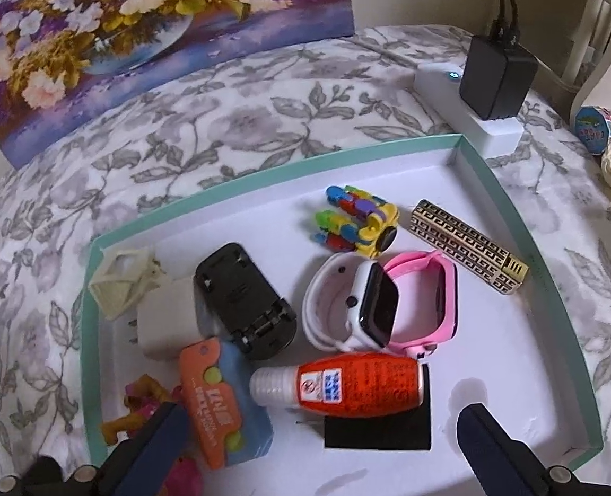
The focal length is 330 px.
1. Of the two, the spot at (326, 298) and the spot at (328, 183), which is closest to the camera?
spot at (326, 298)
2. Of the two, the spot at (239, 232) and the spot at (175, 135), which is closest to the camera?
spot at (239, 232)
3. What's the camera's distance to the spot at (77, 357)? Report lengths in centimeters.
20.1
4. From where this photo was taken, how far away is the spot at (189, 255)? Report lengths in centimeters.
22.3
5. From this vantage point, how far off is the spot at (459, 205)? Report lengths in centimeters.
21.4
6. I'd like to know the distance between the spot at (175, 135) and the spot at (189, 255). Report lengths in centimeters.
15.6
